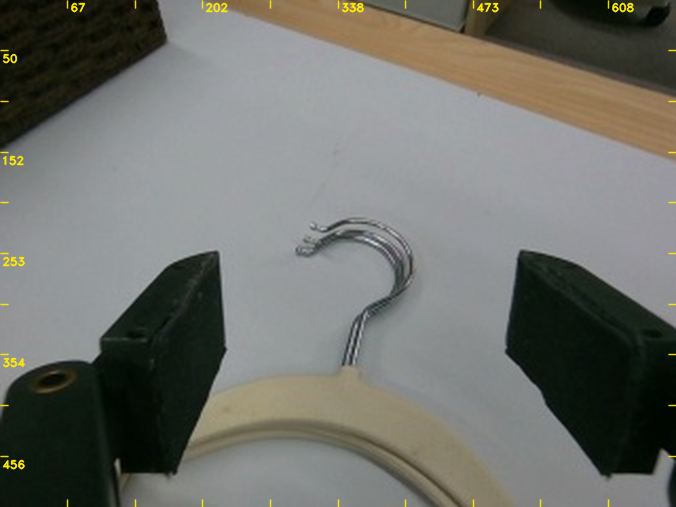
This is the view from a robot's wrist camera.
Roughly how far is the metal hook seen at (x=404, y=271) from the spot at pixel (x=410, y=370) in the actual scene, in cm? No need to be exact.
About 5 cm.
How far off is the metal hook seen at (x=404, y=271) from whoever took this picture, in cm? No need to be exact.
About 22 cm.
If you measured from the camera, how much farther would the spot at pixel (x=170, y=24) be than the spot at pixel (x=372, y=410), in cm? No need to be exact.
About 18 cm.
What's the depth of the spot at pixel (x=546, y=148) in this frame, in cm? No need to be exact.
About 27 cm.
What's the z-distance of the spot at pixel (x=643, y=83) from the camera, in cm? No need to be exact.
About 128 cm.
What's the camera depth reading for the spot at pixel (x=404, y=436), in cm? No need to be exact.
About 18 cm.
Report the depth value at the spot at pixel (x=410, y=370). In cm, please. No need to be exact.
About 19 cm.
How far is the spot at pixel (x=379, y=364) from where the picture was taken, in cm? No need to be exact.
About 19 cm.
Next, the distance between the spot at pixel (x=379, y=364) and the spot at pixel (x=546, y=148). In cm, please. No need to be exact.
About 17 cm.
